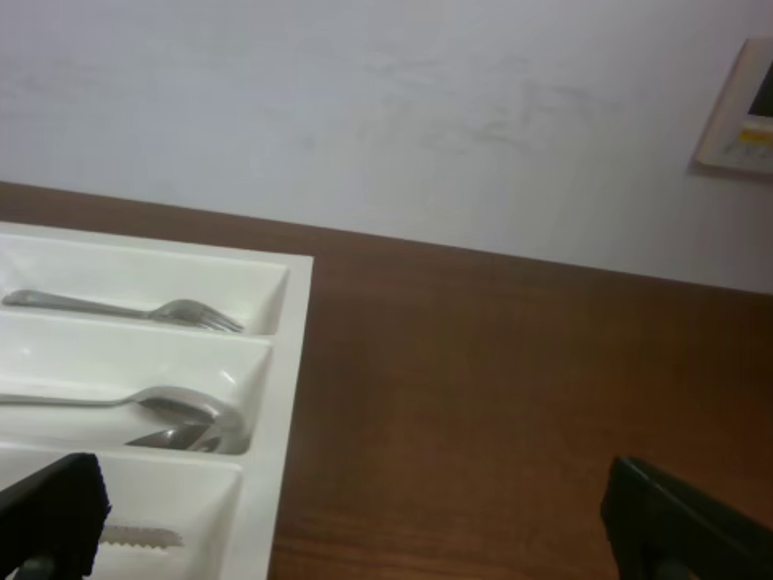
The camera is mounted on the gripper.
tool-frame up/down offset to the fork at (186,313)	down 0.121 m
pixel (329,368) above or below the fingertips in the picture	above
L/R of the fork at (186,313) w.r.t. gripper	left
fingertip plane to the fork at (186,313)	0.299 m
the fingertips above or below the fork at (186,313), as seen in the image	below
